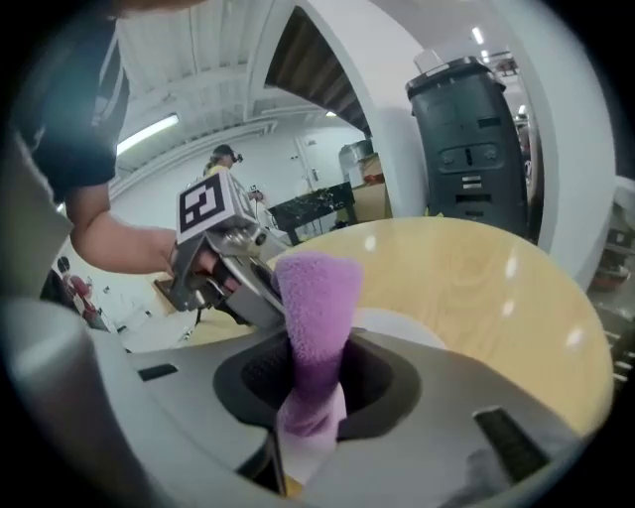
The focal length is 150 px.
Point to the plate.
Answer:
(403, 324)

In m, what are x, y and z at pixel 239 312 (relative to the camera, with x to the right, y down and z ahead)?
(-0.073, 0.054, 0.127)

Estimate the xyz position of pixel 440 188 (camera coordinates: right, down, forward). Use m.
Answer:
(0.736, -0.399, 0.705)

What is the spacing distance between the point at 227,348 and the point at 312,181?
3702mm

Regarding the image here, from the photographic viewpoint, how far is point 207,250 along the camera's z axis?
126 millimetres

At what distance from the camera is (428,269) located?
21.9 cm

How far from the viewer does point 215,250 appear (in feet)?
0.398

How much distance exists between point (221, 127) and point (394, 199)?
11.463 ft

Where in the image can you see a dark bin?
[466,138]

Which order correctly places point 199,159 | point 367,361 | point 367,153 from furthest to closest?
point 199,159, point 367,153, point 367,361

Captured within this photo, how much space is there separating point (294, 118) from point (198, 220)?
410.2 cm

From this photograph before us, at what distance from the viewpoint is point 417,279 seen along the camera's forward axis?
215mm

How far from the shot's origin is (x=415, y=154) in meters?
0.849

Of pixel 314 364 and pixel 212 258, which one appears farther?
pixel 212 258

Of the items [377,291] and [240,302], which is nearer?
[240,302]

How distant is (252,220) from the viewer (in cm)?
17.1

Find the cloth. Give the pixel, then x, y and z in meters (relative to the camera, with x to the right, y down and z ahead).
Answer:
[316, 318], at (-0.001, 0.032, 0.071)

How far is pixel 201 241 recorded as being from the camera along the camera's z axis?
0.118 m

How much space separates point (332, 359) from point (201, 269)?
5.69 inches

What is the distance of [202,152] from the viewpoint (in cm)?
227.1
